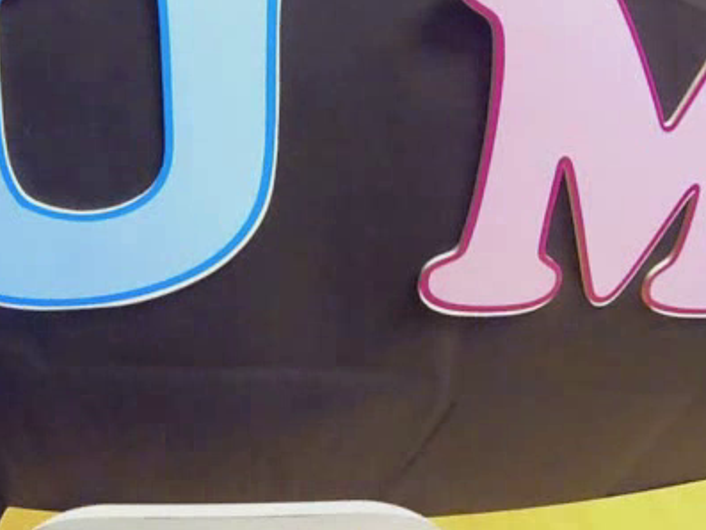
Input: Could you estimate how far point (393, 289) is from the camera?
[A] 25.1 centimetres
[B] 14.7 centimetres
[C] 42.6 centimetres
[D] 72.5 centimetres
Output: C
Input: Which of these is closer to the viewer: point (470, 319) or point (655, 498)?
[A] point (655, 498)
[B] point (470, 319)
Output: B
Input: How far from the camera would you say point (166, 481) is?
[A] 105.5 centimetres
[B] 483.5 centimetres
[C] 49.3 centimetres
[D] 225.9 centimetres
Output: C
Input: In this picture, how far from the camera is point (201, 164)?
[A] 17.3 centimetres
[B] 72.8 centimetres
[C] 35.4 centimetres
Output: C
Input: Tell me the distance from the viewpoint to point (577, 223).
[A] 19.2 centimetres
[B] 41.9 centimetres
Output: B
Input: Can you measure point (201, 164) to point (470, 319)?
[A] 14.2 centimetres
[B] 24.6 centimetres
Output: B
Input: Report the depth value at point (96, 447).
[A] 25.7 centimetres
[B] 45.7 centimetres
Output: B
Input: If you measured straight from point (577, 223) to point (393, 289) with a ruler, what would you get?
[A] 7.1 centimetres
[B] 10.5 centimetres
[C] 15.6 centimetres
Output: C
